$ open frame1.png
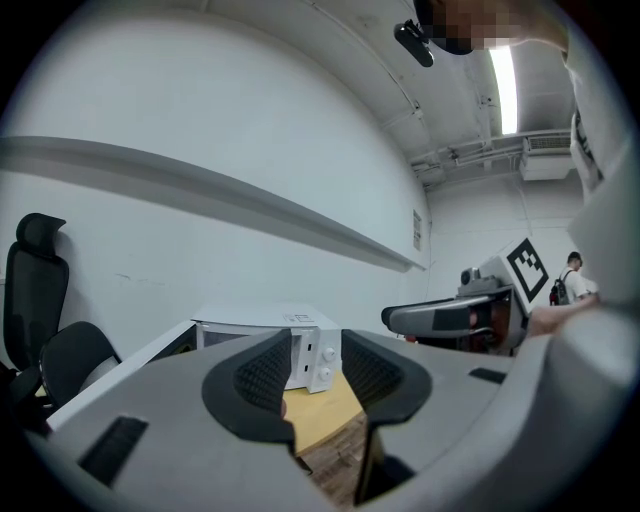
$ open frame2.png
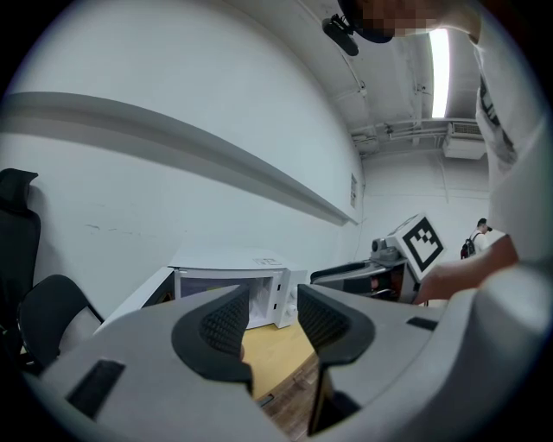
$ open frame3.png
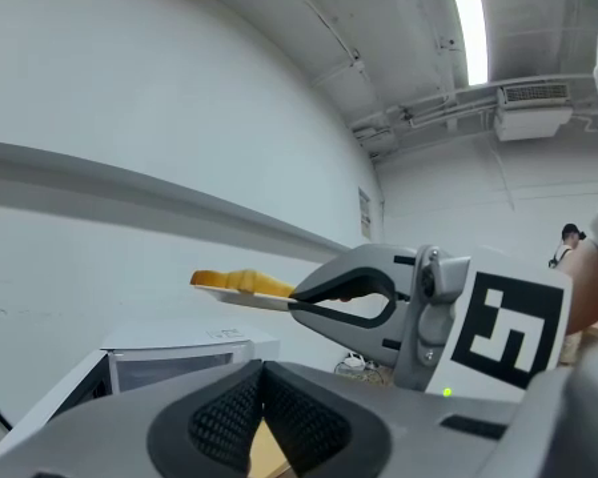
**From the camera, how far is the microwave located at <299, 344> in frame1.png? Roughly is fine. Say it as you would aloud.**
Seventeen inches.

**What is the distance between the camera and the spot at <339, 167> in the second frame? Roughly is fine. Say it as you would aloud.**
Sixty-three inches.

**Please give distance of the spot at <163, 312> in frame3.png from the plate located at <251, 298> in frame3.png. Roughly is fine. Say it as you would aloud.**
Thirty inches.

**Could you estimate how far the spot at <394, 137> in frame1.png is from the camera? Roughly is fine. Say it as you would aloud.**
Seventy-one inches.

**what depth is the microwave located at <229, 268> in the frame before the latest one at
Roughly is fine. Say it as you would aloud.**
Fourteen inches.

